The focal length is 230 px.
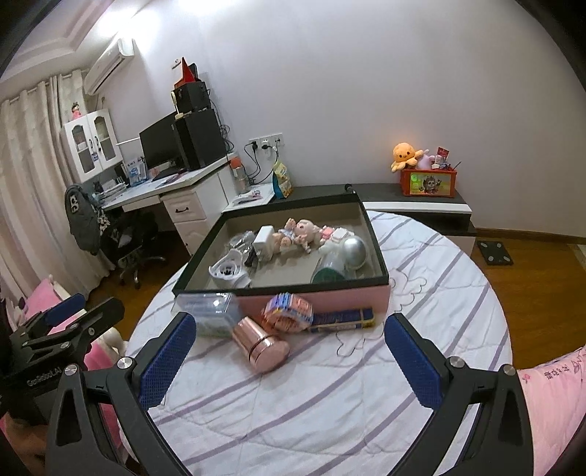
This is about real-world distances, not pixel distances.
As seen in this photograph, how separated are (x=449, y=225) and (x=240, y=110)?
148.6 centimetres

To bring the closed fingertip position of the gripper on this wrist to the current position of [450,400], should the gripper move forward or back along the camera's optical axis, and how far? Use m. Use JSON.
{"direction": "back", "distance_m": 0.086}

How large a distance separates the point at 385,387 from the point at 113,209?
223.7 cm

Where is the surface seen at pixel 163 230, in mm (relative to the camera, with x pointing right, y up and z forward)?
(-1403, 230, 2261)

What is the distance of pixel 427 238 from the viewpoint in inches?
13.36

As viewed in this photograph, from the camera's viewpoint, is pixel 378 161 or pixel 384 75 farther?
pixel 378 161

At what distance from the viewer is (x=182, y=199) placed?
1206mm

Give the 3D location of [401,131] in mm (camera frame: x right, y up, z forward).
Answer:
(685, 721, 1104)

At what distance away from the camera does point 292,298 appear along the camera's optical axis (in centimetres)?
23.5

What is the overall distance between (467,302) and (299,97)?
1.392m

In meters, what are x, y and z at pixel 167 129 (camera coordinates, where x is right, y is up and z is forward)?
(-0.912, 0.919, 1.347)

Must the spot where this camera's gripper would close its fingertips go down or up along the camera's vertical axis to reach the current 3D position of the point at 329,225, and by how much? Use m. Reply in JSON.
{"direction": "up", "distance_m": 0.088}

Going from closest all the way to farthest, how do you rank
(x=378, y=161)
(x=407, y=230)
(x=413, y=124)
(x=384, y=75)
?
(x=407, y=230) → (x=384, y=75) → (x=413, y=124) → (x=378, y=161)

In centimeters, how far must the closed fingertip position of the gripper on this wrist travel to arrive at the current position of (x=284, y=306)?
10.3

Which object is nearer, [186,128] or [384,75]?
[384,75]

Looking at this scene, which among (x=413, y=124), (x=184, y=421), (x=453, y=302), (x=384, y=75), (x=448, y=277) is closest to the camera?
(x=184, y=421)

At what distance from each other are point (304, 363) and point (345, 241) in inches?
6.71

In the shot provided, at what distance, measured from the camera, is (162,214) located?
2.124 metres

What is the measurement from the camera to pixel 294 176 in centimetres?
150.9

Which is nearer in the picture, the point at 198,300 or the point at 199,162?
the point at 198,300

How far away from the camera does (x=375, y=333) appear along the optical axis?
23.3 cm

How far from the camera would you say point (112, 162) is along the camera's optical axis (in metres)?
1.747

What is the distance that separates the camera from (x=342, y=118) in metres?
1.175

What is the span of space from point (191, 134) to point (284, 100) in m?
0.614

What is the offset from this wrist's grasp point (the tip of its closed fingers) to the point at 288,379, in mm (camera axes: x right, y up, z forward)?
(-1, -99, 84)

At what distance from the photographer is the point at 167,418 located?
0.587 feet

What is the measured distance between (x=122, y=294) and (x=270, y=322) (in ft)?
6.778
